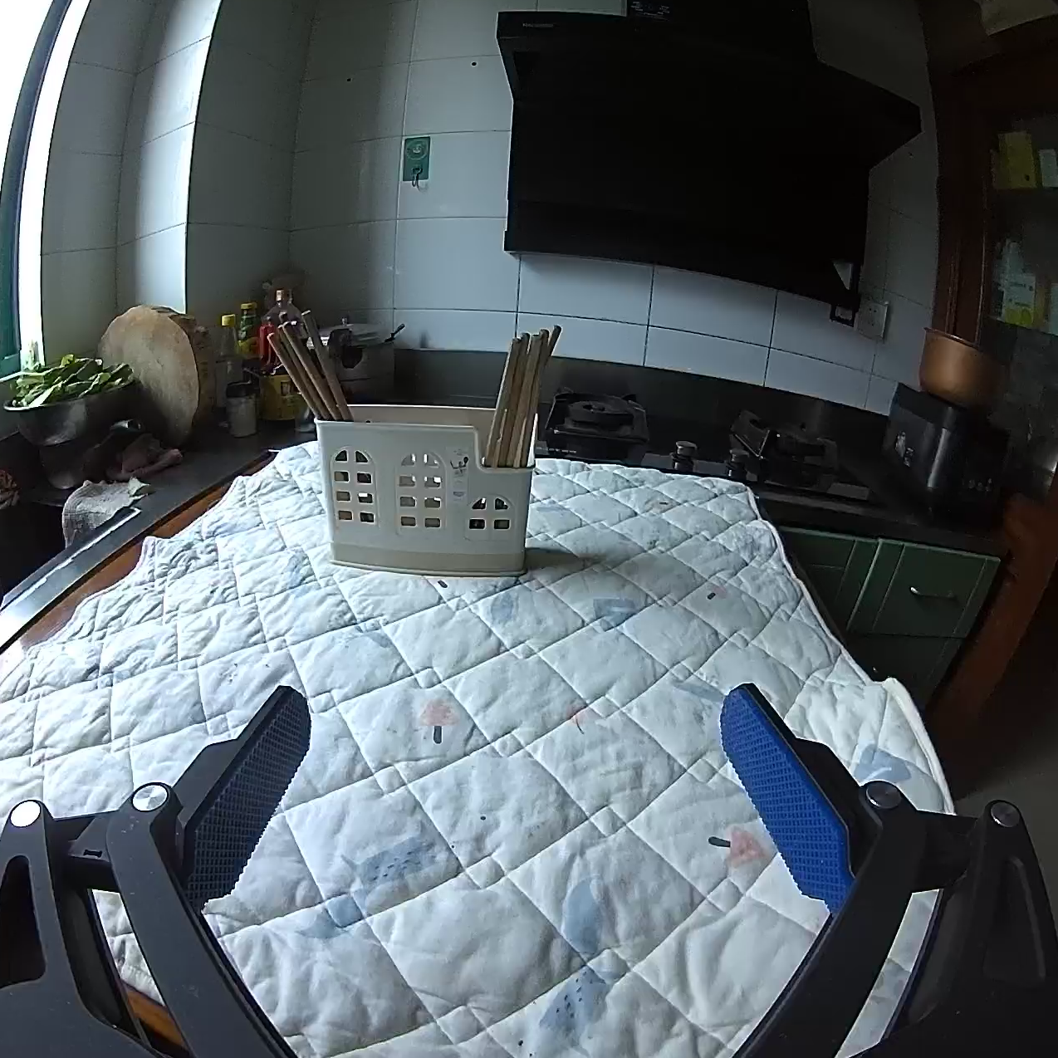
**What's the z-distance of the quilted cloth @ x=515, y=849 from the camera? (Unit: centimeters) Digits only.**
23.6

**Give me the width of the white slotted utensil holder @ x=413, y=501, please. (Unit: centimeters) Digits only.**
18.6

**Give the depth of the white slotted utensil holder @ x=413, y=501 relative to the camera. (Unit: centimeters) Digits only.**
44.5

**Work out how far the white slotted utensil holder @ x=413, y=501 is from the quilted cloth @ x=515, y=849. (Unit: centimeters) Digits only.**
30.1

